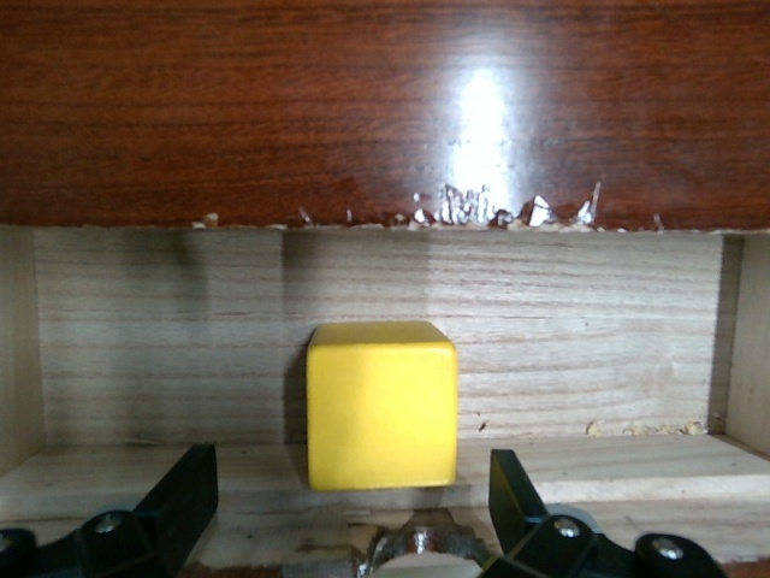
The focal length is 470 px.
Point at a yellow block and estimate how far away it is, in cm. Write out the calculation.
Position in the image: (380, 376)
Opposite edges: (308, 405), (456, 405)
Size in the image = 456 - 308 = 148 px
Physical size ≈ 4.8 cm
Distance = focal length * physical size / size in the image = 470 * 4.8 / 148 = 15.2 cm
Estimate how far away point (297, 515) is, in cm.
15.6
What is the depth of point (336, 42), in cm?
10.5
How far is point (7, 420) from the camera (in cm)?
17.1
